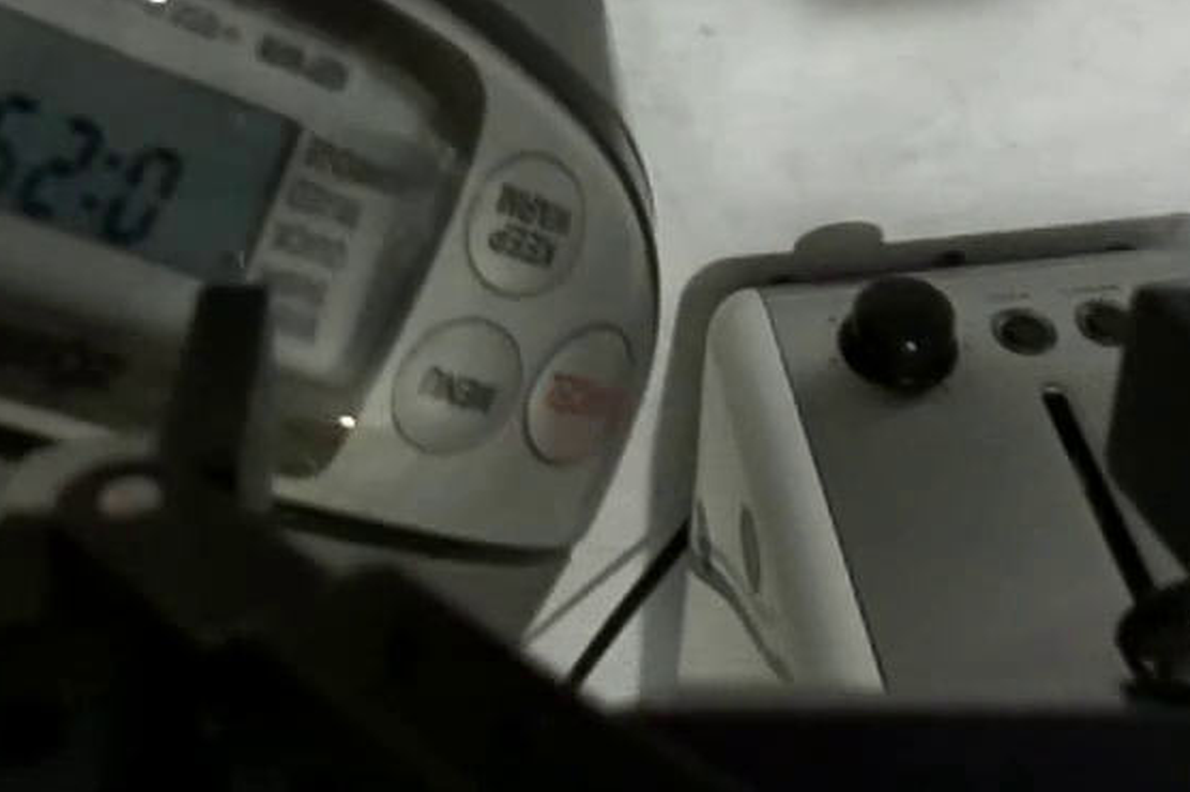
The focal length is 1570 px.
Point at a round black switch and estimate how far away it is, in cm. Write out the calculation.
Location: (902, 311)
Opposite edges: (852, 308), (955, 360)
Apparent size = √((955 - 852)² + (360 - 308)²) = 115 px
Physical size ≈ 3.0 cm
Depth = focal length · physical size / apparent size = 1570 · 3.0 / 115 = 41.0 cm
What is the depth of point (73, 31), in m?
0.191
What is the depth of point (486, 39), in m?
0.209
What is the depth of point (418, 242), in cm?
20.8
